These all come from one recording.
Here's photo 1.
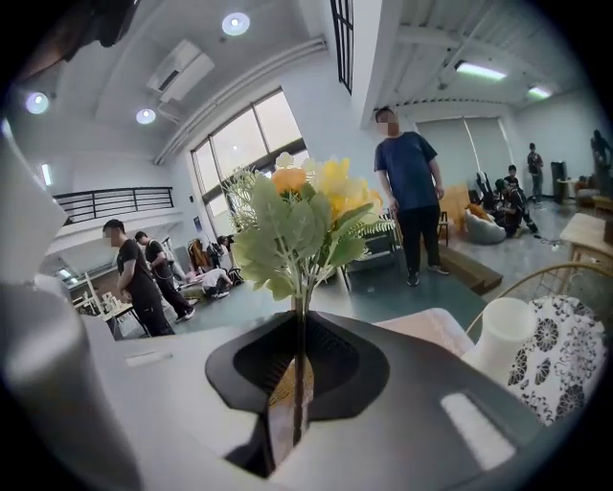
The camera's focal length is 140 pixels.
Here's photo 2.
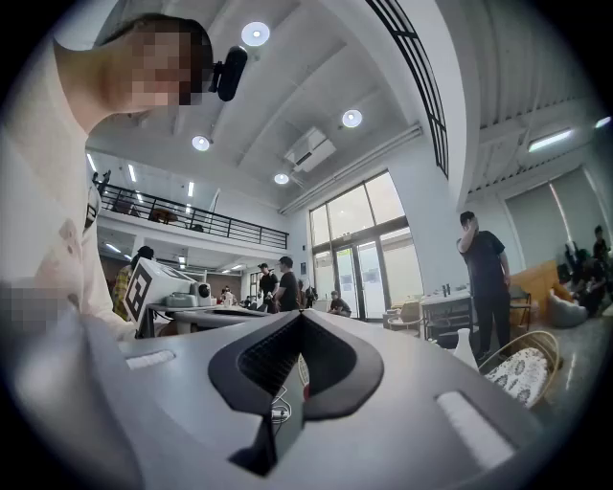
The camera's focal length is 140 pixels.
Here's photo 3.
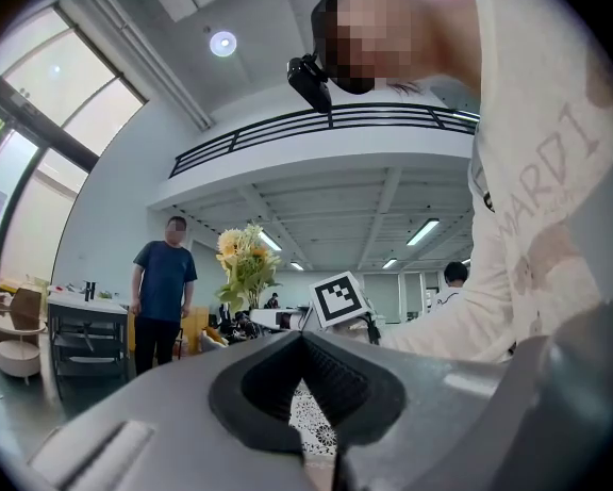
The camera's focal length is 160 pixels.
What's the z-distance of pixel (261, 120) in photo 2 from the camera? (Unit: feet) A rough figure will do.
8 feet
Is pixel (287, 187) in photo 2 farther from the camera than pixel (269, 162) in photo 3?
yes
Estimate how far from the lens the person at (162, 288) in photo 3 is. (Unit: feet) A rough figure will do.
3 feet
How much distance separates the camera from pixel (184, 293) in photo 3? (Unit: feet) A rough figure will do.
4 feet
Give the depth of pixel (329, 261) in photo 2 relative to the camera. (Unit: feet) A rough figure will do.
13 feet
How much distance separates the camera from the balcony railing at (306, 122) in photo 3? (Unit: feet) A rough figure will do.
6 feet
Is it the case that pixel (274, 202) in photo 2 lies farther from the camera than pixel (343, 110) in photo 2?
yes
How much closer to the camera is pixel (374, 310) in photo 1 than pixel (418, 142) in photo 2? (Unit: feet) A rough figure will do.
4 feet
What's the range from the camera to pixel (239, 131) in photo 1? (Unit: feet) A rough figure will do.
8 feet
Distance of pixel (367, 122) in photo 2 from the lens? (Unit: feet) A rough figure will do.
8 feet
